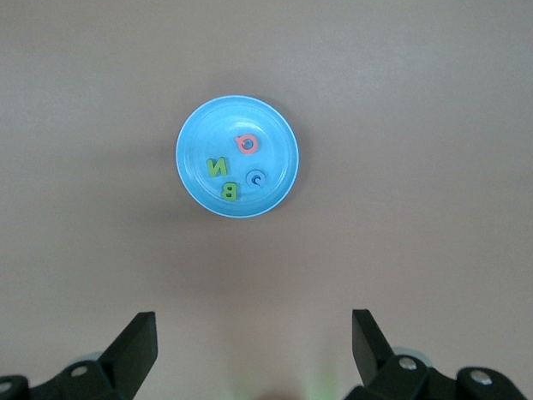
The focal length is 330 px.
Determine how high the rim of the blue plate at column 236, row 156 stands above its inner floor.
0.021 metres
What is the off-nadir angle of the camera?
17 deg
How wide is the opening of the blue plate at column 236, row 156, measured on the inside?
0.187 metres
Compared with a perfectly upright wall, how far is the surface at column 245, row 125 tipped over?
88 deg
